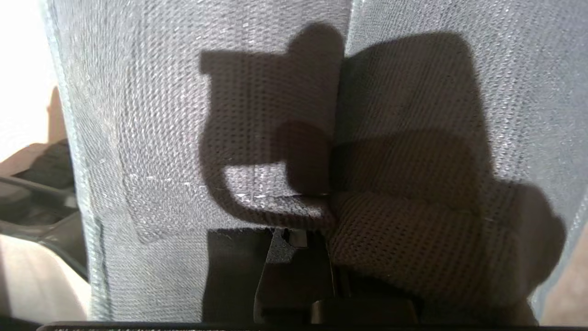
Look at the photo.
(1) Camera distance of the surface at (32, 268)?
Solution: 24.6 centimeters
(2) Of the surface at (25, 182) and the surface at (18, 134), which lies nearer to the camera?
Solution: the surface at (25, 182)
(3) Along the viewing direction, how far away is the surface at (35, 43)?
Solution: 43.2 centimeters
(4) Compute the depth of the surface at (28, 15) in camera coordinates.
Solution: 42.0 centimeters
